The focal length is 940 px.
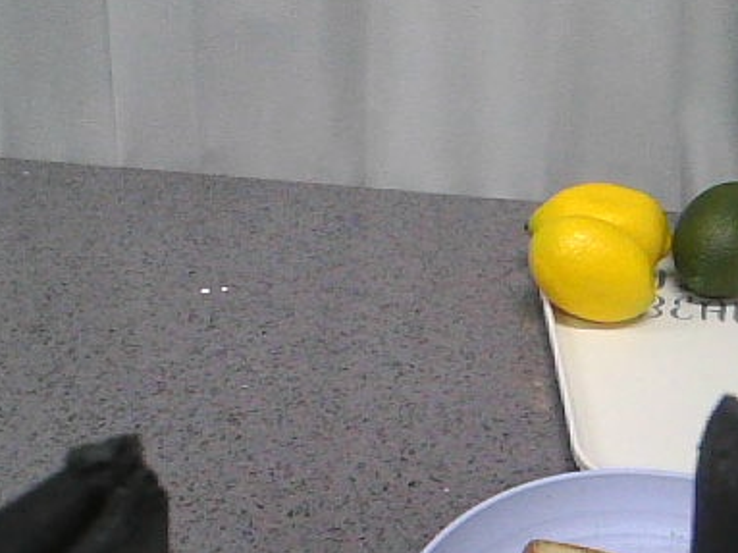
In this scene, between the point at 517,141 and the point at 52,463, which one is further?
the point at 517,141

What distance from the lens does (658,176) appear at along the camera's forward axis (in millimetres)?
724

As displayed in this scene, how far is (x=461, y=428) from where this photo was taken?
0.467 metres

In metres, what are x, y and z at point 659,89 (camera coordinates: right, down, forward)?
(0.215, -0.139, 0.690)

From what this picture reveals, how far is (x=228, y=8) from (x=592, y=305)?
0.333m

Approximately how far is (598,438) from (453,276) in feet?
0.592

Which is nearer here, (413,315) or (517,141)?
(413,315)

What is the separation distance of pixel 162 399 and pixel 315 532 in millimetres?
122

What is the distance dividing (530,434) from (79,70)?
43.7cm

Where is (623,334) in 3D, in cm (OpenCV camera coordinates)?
(15.1, 3.4, 54.8)

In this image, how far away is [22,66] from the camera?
2.324 feet

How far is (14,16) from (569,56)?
391 millimetres

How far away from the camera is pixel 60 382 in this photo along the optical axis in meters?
0.491

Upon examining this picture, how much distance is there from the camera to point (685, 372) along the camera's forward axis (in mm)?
514

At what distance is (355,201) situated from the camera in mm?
711

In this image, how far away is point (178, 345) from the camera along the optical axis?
1.724ft

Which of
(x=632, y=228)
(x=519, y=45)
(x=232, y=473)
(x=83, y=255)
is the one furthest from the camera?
(x=519, y=45)

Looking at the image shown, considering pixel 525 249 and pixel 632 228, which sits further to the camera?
pixel 525 249

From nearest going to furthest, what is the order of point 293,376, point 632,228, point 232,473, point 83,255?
1. point 232,473
2. point 293,376
3. point 632,228
4. point 83,255

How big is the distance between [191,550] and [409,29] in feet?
1.379

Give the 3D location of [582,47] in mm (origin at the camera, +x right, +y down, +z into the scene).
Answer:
(155, -166, 678)

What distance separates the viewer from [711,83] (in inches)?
27.07

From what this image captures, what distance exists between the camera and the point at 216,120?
0.715 metres
